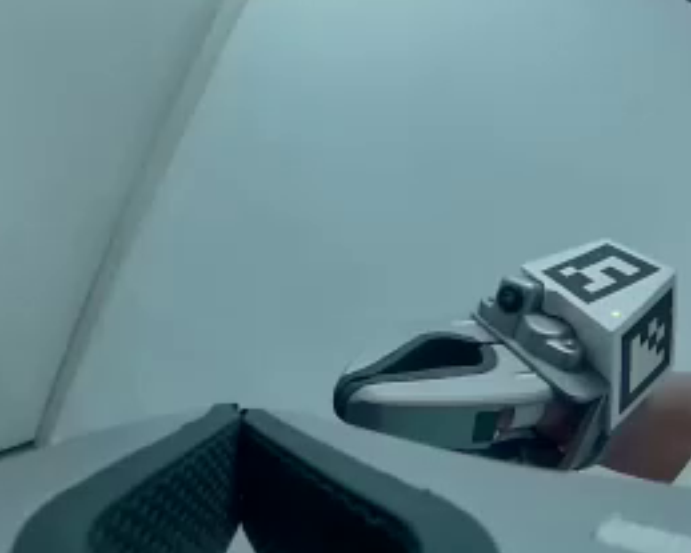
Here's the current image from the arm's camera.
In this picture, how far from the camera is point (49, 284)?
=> About 80.1 cm
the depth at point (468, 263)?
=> About 89.7 cm
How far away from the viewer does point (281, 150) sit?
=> About 90.3 cm
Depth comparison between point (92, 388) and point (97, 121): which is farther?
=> Point (92, 388)
